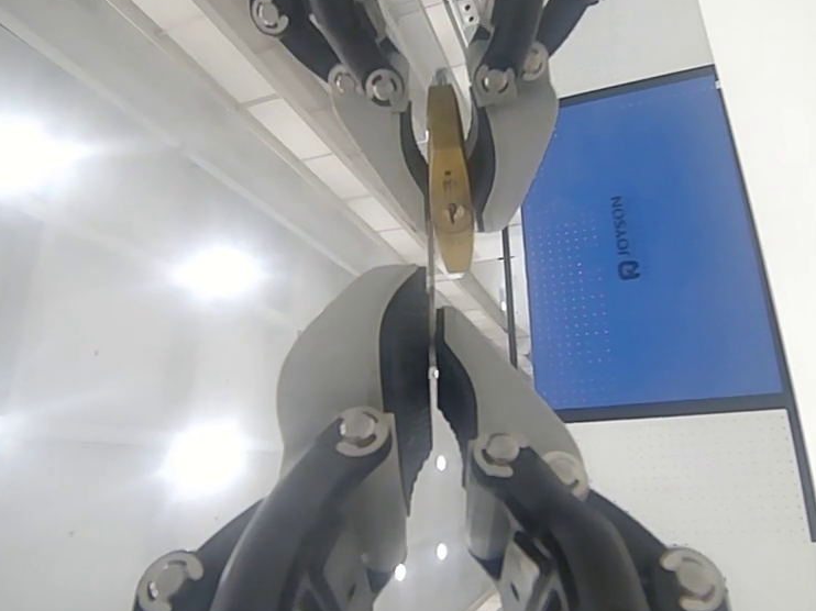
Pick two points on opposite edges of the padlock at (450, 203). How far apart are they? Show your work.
Real size ~ 5.4 cm
Opposite edges: (435, 84), (459, 275)
Size in pixels = sqrt((459 - 435)**2 + (275 - 84)**2) = 193 px
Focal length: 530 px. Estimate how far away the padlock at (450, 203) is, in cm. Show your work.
Depth = focal length * real size / size in pixels = 530 * 5.4 / 193 = 14.8 cm
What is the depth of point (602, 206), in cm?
229.8
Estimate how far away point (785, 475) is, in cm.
186.0
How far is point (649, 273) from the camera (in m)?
2.165
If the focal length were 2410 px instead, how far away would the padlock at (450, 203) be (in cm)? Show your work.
Depth = focal length * real size / size in pixels = 2410 * 5.4 / 193 = 67.4 cm
